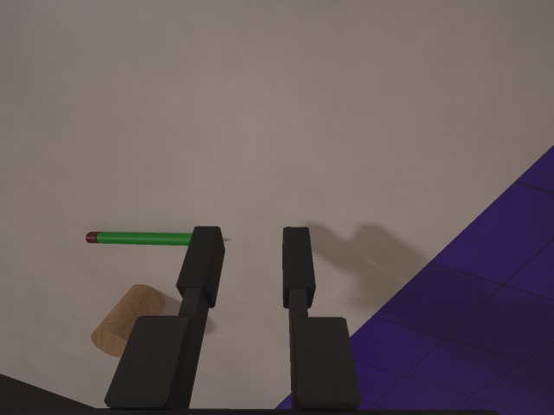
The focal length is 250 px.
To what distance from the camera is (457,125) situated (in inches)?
4.29

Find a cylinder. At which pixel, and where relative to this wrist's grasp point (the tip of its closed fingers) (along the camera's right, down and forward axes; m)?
(125, 317), offset (-0.094, 0.062, 0.063)

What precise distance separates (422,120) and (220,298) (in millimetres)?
173

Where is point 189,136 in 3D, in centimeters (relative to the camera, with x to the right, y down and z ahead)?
(-4.6, -3.7, 13.0)

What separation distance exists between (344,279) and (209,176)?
0.348 ft

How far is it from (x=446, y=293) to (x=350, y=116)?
0.13 meters

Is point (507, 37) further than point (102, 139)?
No

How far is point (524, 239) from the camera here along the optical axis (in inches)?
5.17

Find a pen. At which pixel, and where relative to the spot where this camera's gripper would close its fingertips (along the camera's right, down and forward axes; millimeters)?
(138,238), offset (-79, 6, 53)

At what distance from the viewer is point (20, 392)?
20.17 inches

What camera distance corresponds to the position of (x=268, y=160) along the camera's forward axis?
0.427 feet

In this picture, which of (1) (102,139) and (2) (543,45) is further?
(1) (102,139)

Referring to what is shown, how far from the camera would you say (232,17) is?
0.335 feet

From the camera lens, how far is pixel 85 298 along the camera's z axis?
0.726 ft

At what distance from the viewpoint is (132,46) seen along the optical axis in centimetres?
11.3

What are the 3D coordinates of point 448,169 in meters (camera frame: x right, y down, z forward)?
(0.081, -0.018, 0.119)

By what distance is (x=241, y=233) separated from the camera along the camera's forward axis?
6.19 inches

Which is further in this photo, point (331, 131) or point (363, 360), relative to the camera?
point (363, 360)

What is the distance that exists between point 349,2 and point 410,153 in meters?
0.07
